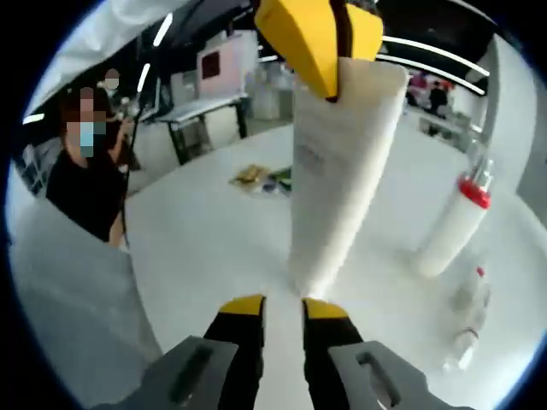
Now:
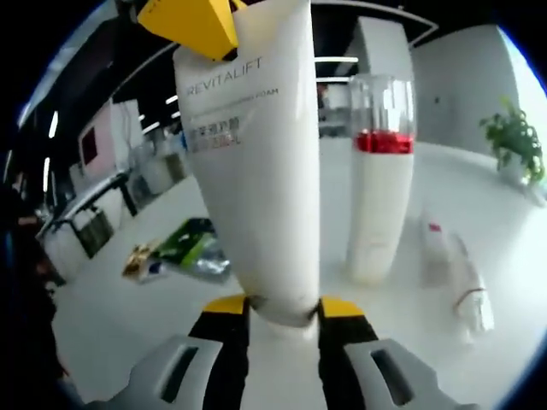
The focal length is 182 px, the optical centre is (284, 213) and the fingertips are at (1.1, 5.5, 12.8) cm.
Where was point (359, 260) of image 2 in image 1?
[422, 257]
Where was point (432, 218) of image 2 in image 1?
[483, 263]
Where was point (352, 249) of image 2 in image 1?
[422, 247]
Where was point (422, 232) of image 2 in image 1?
[471, 267]
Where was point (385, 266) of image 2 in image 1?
[434, 274]
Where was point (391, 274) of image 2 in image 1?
[434, 282]
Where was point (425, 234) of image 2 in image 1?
[471, 270]
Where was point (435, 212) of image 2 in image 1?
[487, 261]
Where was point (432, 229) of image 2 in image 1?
[477, 270]
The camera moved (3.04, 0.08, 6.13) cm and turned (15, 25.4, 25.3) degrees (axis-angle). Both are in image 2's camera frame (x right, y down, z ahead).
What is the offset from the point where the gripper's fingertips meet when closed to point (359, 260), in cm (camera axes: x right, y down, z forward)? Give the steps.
Match in image 1: (422, 257)
Lens distortion: too large to triangulate
Depth by eye ≈ 13.7 cm
Right of the camera ≈ 6.2 cm
Down from the camera ≈ 3.9 cm
Offset = (right, down, depth) − fingertips = (6.2, 3.9, 13.7) − (1.1, 5.5, 12.8) = (5.1, -1.6, 0.9) cm
Between the fingers? no
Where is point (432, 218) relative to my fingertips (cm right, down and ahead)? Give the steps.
Match in image 1: (483, 263)
Lens distortion: too large to triangulate
Depth by eye ≈ 16.8 cm
Right of the camera ≈ 18.2 cm
Down from the camera ≈ 0.6 cm
Offset = (right, down, depth) − fingertips = (18.2, 0.6, 16.8) − (1.1, 5.5, 12.8) = (17.1, -4.9, 4.0) cm
Between the fingers? no
